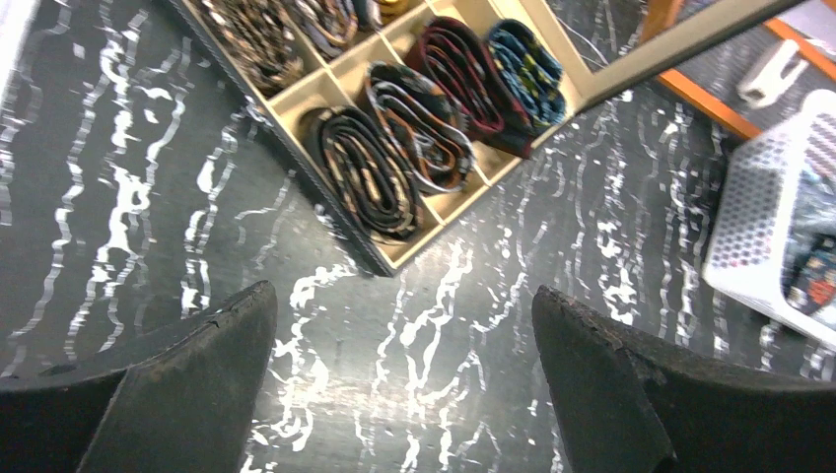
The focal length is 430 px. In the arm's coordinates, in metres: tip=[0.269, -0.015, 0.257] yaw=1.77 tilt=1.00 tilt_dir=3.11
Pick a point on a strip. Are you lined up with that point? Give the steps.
Strip: pixel (367, 171)
Where the gripper would land, going straight down: (315, 281)
Error right in the image ≈ 0.027 m
Error up in the image ≈ 0.083 m
Image right, in the arm's axes = (cos(yaw), sin(yaw)) = (cos(1.77), sin(1.77)) = (-0.198, 0.980)
Image up, in the arm's axes = (-sin(yaw), cos(yaw)) = (-0.980, -0.198)
Move = error right × image right + error up × image up = 0.027 × (-0.198, 0.980) + 0.083 × (-0.980, -0.198) = (-0.087, 0.010) m
Target = tip + move = (0.269, -0.015) + (-0.087, 0.010) = (0.182, -0.005) m
Length of the move = √((-0.087)² + 0.010²) = 0.088 m
Lined up (within 0.02 m)? 0.088 ≥ 0.02, so no
